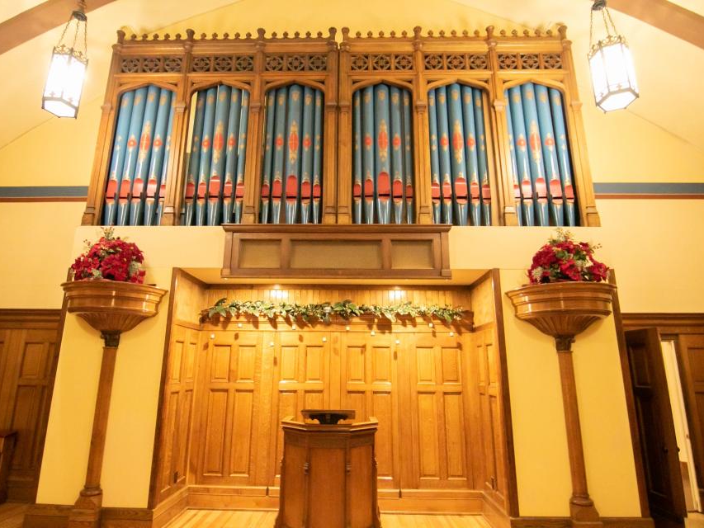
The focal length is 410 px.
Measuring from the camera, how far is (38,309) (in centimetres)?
567

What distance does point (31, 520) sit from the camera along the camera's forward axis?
13.0ft

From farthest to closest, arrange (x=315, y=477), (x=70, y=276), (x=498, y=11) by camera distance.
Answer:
(x=498, y=11) → (x=70, y=276) → (x=315, y=477)

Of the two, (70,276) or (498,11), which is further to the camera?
(498,11)

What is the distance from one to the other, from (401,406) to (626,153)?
4.87 m

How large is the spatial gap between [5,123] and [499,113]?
22.5 feet

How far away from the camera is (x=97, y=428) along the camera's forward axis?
4114 mm

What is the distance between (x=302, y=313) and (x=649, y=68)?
5.42m

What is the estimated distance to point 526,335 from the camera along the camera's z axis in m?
4.43

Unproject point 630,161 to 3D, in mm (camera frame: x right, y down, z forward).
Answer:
(4013, -1485, 6136)

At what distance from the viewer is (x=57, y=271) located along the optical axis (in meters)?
5.80

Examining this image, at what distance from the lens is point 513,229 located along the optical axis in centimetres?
466

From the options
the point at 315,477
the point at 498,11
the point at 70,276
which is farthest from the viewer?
the point at 498,11

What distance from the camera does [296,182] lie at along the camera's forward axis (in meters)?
4.88

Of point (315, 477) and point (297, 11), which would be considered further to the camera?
point (297, 11)

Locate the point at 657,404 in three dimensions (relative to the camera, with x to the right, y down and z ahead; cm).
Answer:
(316, 146, 441)

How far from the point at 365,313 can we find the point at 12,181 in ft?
18.5

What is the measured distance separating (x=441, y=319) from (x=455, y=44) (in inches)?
139

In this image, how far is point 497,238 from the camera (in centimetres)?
465

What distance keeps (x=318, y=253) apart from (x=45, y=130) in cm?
502

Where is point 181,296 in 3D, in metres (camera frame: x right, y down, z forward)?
(-1.99, 0.38, 4.79)

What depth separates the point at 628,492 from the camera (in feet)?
13.4

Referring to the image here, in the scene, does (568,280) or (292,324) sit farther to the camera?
(292,324)
